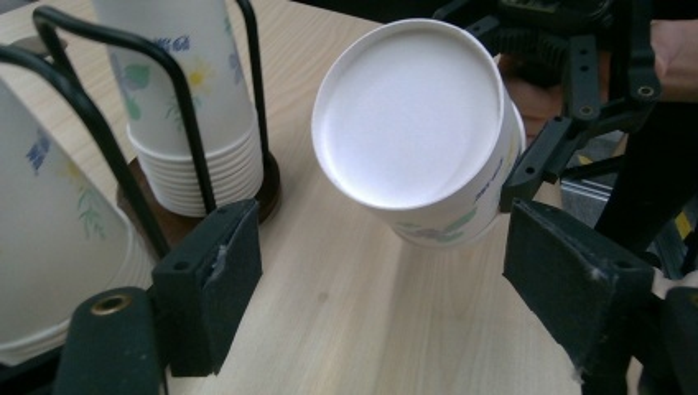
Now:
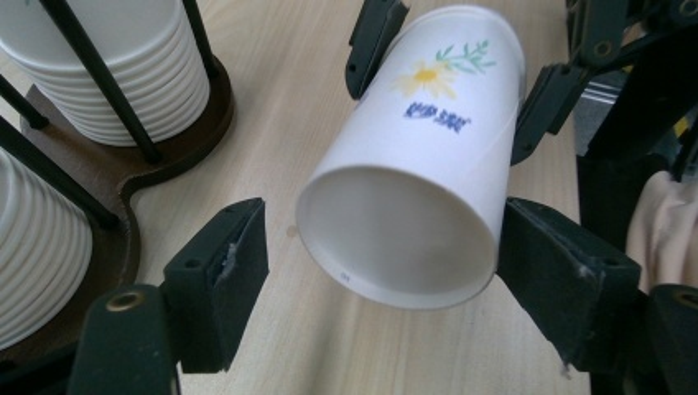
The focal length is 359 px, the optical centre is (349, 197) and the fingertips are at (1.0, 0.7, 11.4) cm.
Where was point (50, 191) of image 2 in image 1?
[146, 248]
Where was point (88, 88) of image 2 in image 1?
[186, 172]
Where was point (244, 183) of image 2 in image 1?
[284, 253]
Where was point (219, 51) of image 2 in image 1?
[271, 147]
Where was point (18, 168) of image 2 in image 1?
[133, 228]
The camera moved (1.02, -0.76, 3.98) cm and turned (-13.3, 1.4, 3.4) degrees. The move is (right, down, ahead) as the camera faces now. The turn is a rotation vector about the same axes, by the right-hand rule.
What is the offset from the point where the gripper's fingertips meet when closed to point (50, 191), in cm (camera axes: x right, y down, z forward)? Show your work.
In image 1: (146, 248)
Lens distortion: small
With the camera's turn undone = (146, 248) rotated by (13.3, -1.4, -3.4) degrees = (137, 177)
Disparity in x = 137 − 50 = 87 px
Pixels from centre = 137 − 349 = -212 px
Depth = (focal length × move right − pixels from centre × move ahead) / disparity = (359 × 1.02 − (-212) × 3.98) / 87 = (366.18 − (-843.76)) / 87 = 1209.94 / 87 = 13.9 cm
Right of the camera ≈ -11.8 cm
Down from the camera ≈ -0.2 cm
Offset = (right, down, depth) − fingertips = (-11.8, -0.2, 13.9) − (1.0, 0.7, 11.4) = (-12.8, -0.9, 2.5) cm
If I closed now, would that point be between the fingertips? no
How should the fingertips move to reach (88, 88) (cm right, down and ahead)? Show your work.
In image 1: (186, 172)
Lens distortion: small
With the camera's turn undone = (186, 172) rotated by (13.3, -1.4, -3.4) degrees = (164, 95)
Disparity in x = 164 − 88 = 76 px
Pixels from centre = 164 − 349 = -185 px
Depth = (focal length × move right − pixels from centre × move ahead) / disparity = (359 × 1.02 − (-185) × 3.98) / 76 = (366.18 − (-736.3)) / 76 = 1102.48 / 76 = 14.5 cm
Right of the camera ≈ -10.7 cm
Down from the camera ≈ -4.5 cm
Offset = (right, down, depth) − fingertips = (-10.7, -4.5, 14.5) − (1.0, 0.7, 11.4) = (-11.7, -5.2, 3.1) cm
If I closed now, would that point be between the fingertips? no
